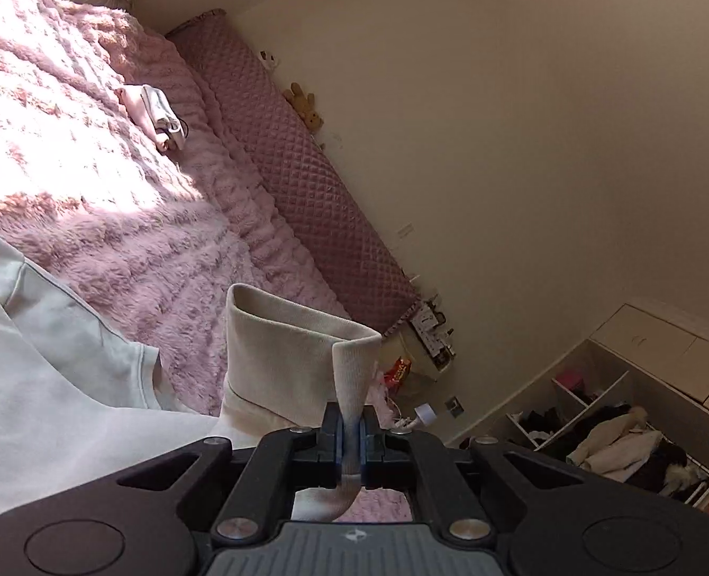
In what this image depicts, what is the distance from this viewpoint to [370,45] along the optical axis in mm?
2076

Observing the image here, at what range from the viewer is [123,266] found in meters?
0.469

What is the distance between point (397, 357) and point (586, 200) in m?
1.829

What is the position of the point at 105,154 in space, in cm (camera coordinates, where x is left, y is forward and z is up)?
(47.3, 61.8, 26.4)

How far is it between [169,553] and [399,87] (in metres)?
2.483

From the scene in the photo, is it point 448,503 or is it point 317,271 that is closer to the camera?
point 448,503

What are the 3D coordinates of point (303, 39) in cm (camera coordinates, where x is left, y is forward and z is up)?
(29.5, 201.0, 148.5)

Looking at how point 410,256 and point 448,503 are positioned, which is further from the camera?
point 410,256

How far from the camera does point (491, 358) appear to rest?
269.3 cm

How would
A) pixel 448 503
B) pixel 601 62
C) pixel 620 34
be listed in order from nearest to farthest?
pixel 448 503 → pixel 620 34 → pixel 601 62

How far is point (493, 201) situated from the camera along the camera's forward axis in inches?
95.04

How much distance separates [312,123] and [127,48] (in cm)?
122.9

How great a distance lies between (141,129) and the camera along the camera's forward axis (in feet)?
3.256

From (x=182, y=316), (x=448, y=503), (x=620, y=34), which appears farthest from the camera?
(x=620, y=34)

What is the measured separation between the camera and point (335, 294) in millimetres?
2008

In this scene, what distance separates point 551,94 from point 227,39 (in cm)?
210.5

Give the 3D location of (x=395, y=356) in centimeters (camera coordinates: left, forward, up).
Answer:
(-22.8, 218.0, -37.8)

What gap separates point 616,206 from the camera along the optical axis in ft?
8.167

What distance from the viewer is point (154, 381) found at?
381 millimetres

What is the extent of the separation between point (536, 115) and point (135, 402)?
2.765m

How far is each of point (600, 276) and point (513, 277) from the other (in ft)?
2.794

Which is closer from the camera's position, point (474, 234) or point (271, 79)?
point (271, 79)

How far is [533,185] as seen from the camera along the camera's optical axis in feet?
7.941
